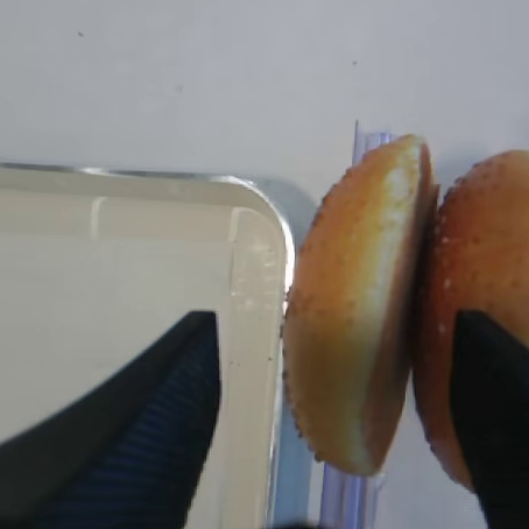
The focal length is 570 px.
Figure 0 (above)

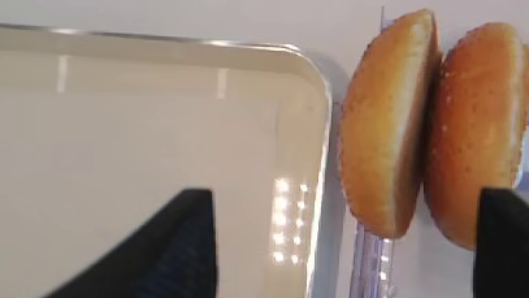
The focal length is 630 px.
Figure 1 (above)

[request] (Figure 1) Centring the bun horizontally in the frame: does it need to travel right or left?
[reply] Left
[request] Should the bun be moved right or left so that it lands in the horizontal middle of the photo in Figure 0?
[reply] Left
